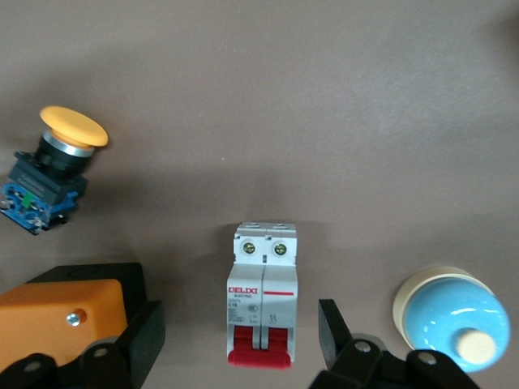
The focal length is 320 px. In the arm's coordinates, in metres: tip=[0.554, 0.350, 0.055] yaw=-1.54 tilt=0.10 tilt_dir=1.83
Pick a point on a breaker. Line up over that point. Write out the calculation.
Breaker: pixel (262, 283)
Spot straight below the gripper: (240, 309)
Offset right in the picture ≈ 0.012 m
Offset up in the picture ≈ 0.017 m
Picture right, in the arm's axes = (cos(yaw), sin(yaw)) = (cos(-1.54), sin(-1.54)) = (0.031, -1.000)
Picture up, in the arm's axes = (-sin(yaw), cos(yaw)) = (1.000, 0.031)
Move = offset right × picture right + offset up × picture up = 0.012 × (0.031, -1.000) + 0.017 × (1.000, 0.031) = (0.017, -0.011) m
New position = tip + move = (0.554, 0.350) + (0.017, -0.011) = (0.571, 0.339) m
Distance to move = √(0.017² + (-0.011)²) = 0.02025 m
Lined up already (within 0.02 m)? 0.02025 ≥ 0.02, so no
